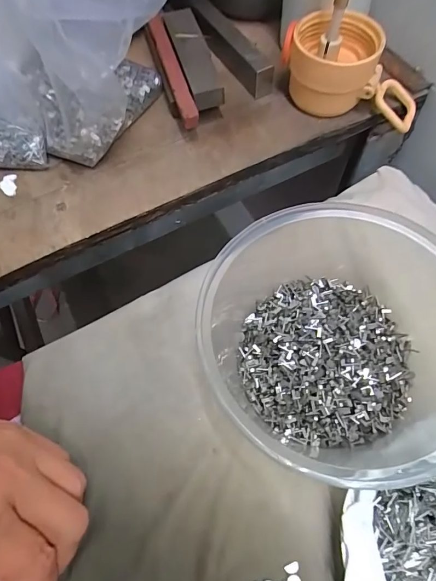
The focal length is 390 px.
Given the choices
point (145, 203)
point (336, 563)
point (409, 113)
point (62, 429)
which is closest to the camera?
point (336, 563)

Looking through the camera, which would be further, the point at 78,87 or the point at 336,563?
the point at 78,87

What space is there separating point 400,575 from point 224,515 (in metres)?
0.091

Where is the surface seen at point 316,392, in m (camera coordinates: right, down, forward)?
(0.057, 0.059, 0.227)

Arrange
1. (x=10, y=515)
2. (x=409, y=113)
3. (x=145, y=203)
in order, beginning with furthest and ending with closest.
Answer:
(x=409, y=113) > (x=145, y=203) > (x=10, y=515)

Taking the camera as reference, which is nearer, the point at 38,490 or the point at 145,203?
the point at 38,490

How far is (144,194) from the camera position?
28.1cm

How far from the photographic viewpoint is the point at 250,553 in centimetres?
20.2

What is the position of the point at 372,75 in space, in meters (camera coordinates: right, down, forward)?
(0.115, -0.159, 0.287)

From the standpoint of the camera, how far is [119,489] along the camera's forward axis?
220 mm

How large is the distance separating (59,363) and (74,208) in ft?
0.365

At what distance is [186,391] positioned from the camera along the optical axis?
0.797ft

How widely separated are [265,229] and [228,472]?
13.9 cm

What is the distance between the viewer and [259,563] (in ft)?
0.658

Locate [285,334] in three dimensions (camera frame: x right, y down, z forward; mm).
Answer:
(41, 27, 240)

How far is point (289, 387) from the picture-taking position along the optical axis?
0.760ft

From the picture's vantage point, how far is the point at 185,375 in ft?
0.811

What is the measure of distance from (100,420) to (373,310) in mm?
183

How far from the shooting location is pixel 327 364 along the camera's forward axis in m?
0.227

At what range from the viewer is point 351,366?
8.85 inches

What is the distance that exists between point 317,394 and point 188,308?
0.103 m

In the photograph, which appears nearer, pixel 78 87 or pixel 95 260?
pixel 78 87

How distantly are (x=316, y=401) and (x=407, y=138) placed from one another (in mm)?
261
